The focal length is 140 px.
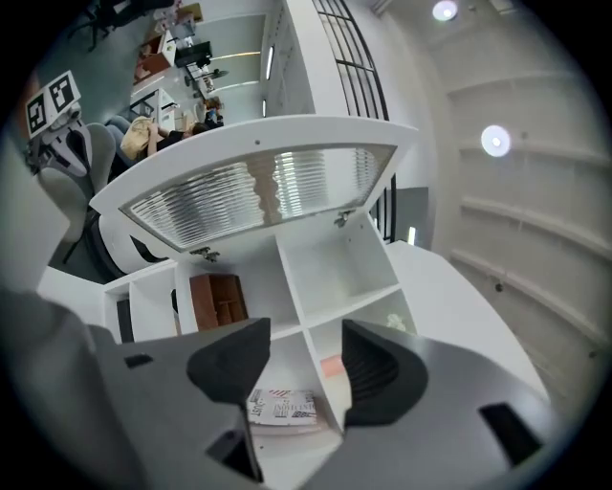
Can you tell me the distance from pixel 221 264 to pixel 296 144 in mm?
463

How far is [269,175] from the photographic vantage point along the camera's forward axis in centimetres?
23.4

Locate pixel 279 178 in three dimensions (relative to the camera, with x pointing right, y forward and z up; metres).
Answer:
(-0.050, 0.248, 0.125)

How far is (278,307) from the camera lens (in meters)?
0.543

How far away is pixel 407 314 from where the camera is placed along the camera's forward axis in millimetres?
367

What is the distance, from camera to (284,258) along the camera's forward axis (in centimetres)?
38.3

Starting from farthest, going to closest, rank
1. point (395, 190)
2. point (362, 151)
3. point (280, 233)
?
point (395, 190) → point (280, 233) → point (362, 151)

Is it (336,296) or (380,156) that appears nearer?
(380,156)

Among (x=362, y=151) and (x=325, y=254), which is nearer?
(x=362, y=151)

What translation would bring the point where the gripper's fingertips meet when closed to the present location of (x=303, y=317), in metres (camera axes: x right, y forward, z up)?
(-0.001, 0.237, -0.127)

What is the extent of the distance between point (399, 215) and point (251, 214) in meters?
4.384

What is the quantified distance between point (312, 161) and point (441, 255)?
4.785 m

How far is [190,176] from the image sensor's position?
0.573 feet

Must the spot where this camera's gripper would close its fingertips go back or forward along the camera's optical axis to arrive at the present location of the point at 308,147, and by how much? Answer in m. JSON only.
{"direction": "forward", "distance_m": 0.101}

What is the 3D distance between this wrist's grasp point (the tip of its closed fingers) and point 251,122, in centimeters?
22.9

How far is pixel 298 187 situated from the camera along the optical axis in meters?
0.284

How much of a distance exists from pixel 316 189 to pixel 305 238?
0.780 feet

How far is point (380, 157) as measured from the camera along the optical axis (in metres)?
0.265

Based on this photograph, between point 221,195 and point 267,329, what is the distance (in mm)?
244

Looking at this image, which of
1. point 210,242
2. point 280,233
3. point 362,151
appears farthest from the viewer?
point 280,233

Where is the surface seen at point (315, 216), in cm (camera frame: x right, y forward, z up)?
(2.4, 40.5, 8.4)

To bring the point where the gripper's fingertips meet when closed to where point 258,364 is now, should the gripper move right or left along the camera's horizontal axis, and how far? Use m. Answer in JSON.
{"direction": "left", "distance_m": 0.024}

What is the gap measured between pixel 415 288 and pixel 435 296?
0.222m

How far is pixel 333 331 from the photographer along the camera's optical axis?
53.6 cm

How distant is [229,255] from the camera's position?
43.8cm

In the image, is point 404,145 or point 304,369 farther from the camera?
point 304,369

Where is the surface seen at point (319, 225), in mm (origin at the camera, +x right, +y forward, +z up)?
(42, 461, 67)
